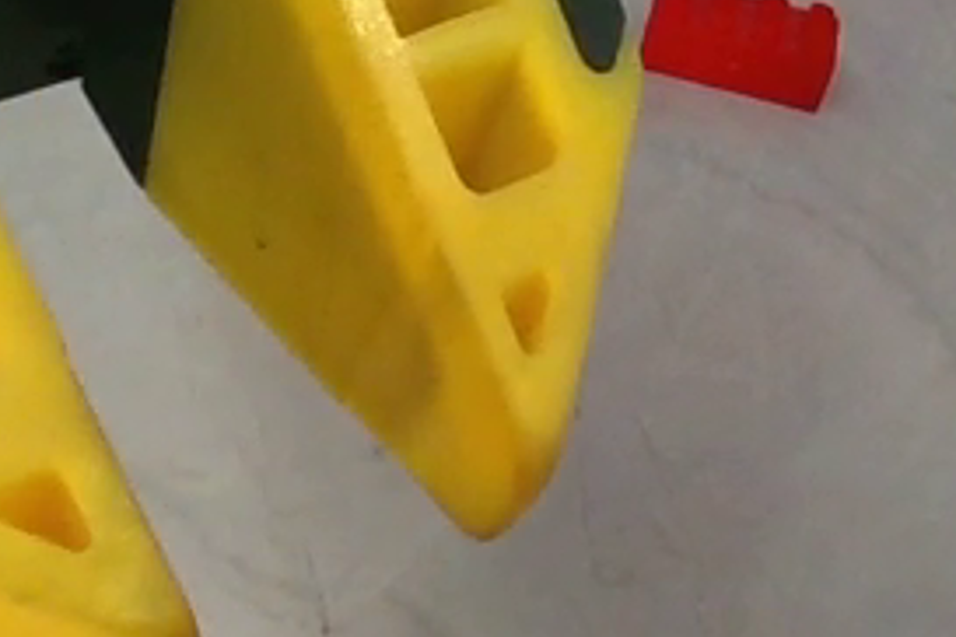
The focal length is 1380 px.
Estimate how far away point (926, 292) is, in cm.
41.3
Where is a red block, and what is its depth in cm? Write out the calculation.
Pixel: (740, 36)
Endpoints: (648, 15), (835, 62)
Apparent size = √((835 − 648)² + (62 − 15)²) = 193 px
Real size ≈ 6.3 cm
Depth = focal length × real size ÷ apparent size = 1380 × 6.3 ÷ 193 = 45.0 cm
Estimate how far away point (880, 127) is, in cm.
46.3
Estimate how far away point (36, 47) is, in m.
0.147
